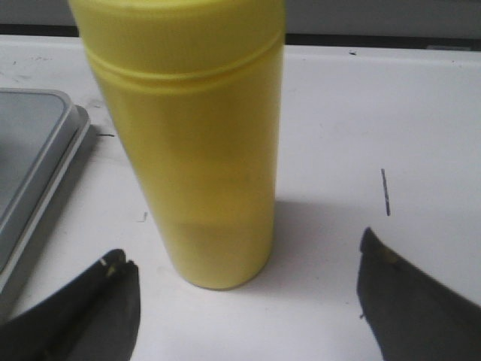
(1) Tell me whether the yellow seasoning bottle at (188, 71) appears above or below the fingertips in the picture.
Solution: above
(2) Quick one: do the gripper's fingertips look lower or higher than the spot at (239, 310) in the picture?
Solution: higher
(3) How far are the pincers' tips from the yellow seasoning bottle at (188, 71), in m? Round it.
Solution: 0.06 metres
